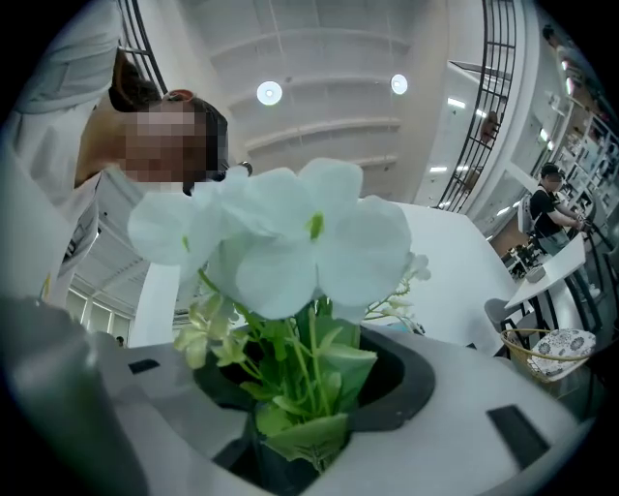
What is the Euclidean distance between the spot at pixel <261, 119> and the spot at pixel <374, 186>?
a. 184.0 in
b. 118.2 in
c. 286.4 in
a.
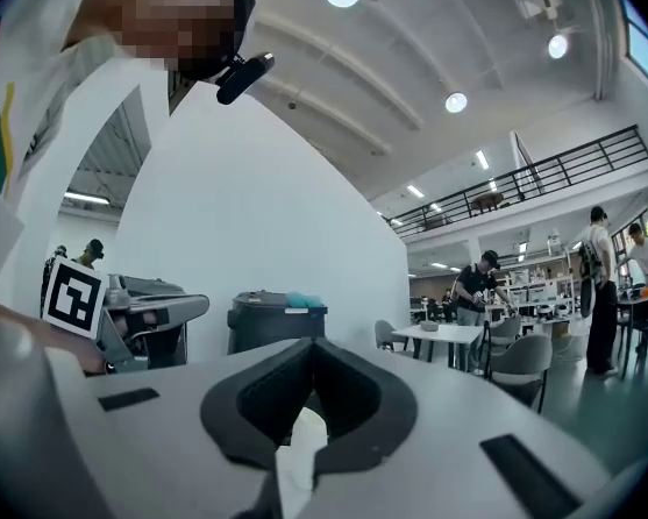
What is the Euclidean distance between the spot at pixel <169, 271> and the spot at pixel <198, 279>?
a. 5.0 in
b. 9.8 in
b.
